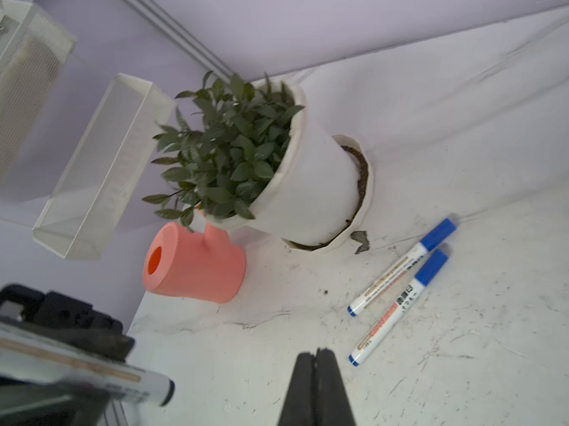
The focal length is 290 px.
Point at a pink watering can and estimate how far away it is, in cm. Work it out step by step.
Location: (194, 264)
Edges: (148, 253), (245, 268)
Apparent size = sqrt((245 - 148)**2 + (268 - 253)**2) = 98 px
Physical size ~ 14.5 cm
Depth = focal length * physical size / apparent size = 290 * 14.5 / 98 = 42.9 cm
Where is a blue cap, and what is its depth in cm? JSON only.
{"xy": [447, 227], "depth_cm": 27.6}
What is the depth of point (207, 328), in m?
0.474
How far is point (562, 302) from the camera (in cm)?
21.4
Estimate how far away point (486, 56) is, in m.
0.323
